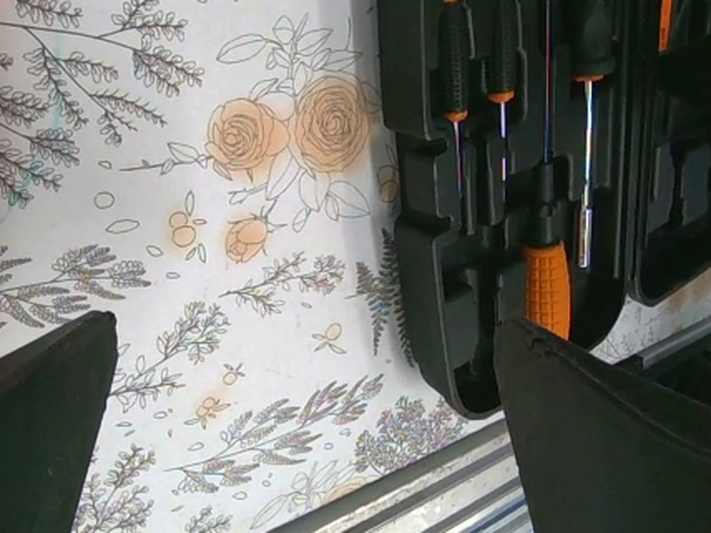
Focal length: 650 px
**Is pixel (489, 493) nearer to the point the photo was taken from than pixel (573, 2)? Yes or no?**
No

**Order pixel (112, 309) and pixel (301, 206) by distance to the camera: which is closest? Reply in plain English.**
Pixel (112, 309) is nearer.

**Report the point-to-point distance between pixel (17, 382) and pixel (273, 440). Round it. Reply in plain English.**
It comes to 19 cm.

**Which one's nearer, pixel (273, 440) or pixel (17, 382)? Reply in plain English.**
I'd say pixel (17, 382).

